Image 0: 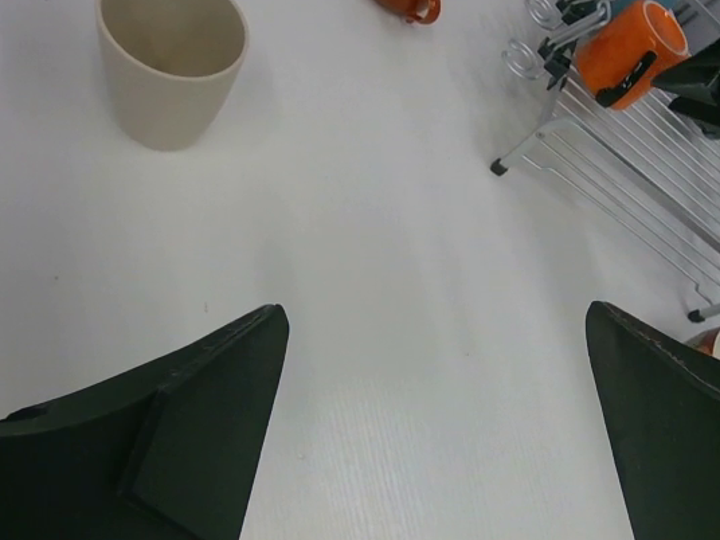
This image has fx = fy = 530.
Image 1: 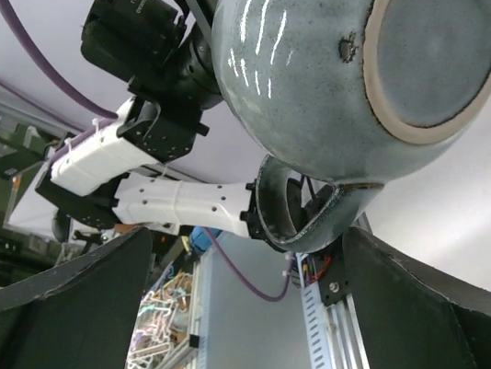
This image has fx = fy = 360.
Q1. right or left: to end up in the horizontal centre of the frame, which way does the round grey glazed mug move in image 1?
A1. Left.

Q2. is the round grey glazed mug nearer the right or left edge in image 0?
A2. Left.

